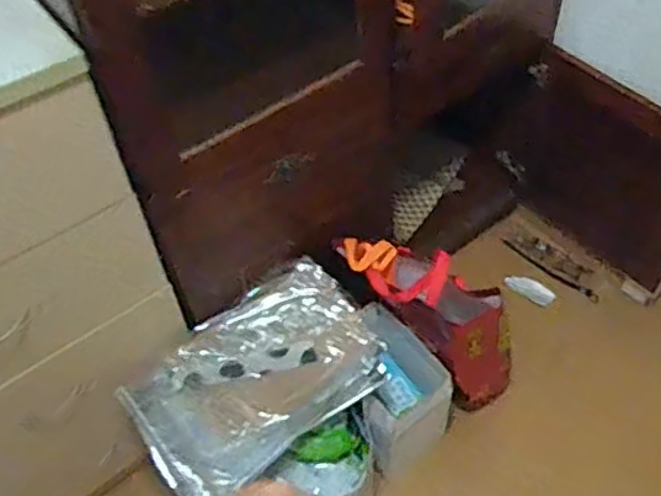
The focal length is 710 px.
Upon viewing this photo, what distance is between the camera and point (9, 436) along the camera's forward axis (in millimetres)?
1259

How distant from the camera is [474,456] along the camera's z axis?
5.584 feet

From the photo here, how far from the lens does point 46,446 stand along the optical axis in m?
1.32

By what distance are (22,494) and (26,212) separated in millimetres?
625

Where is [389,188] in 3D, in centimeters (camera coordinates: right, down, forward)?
(12.7, -12.7, 150.8)

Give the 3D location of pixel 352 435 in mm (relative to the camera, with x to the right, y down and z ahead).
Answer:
(44, 346, 1361)

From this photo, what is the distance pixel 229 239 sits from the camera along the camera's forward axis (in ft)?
4.17

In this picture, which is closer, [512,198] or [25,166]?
[25,166]

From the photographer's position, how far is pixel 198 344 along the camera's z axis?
1303 millimetres

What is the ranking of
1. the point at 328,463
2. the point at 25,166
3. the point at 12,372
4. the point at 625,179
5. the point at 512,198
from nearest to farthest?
the point at 25,166 < the point at 12,372 < the point at 328,463 < the point at 625,179 < the point at 512,198

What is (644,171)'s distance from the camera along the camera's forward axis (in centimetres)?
162.1

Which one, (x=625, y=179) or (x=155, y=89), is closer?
(x=155, y=89)

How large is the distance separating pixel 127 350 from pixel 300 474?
0.38 meters

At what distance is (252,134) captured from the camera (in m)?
1.14

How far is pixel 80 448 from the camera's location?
1366mm

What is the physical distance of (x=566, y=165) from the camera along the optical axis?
1.72 metres

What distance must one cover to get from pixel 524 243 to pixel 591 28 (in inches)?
24.14

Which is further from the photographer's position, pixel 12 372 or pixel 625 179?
pixel 625 179

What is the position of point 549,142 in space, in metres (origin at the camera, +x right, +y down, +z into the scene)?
(0.534, -0.258, 1.689)

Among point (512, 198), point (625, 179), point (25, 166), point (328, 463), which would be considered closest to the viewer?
point (25, 166)

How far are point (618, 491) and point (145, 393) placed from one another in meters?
1.07

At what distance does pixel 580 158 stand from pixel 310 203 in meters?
0.74

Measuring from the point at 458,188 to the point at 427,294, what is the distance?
56.3 cm
